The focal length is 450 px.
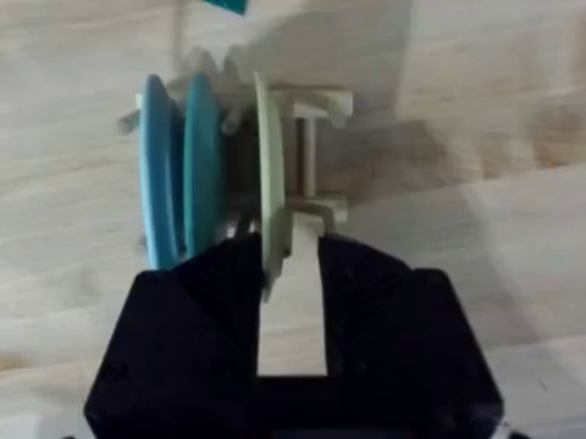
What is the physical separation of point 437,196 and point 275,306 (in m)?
0.138

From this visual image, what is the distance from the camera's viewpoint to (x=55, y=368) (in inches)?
14.00

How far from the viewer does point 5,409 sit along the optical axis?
37.3 cm

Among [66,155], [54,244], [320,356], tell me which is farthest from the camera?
[320,356]

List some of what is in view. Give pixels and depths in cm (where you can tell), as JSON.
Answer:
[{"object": "dish rack", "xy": [311, 159], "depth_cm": 26.2}, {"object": "pale cream-yellow plate", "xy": [270, 182]}]

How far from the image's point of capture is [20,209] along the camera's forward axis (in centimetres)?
30.4

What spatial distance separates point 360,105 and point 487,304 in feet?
0.564

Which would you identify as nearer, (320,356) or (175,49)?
(175,49)

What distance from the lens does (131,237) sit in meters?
0.310

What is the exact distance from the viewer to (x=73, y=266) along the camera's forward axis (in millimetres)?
319

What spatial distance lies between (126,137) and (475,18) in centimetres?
22.1

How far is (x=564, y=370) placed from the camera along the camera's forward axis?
345mm

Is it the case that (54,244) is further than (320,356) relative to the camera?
No

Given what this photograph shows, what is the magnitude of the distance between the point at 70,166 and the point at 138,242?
0.219 ft

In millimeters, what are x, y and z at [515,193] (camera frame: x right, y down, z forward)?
(144, -17, 291)

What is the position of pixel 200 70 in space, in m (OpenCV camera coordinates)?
(-0.055, -0.090, 0.266)

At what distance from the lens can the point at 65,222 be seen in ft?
1.006

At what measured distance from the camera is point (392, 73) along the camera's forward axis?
0.867 ft
